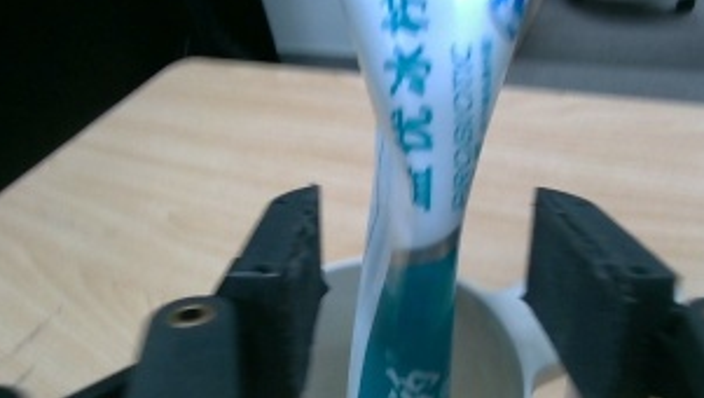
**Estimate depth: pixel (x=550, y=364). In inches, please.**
That's 3.6 in.

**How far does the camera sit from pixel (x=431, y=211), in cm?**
The camera is 8.0 cm from pixel (x=431, y=211).

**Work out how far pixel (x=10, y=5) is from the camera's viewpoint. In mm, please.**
Pixel (x=10, y=5) sits about 1188 mm away.

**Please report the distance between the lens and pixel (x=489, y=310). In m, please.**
That's 0.106 m.

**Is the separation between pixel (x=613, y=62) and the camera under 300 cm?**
yes

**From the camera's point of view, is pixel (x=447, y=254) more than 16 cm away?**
no

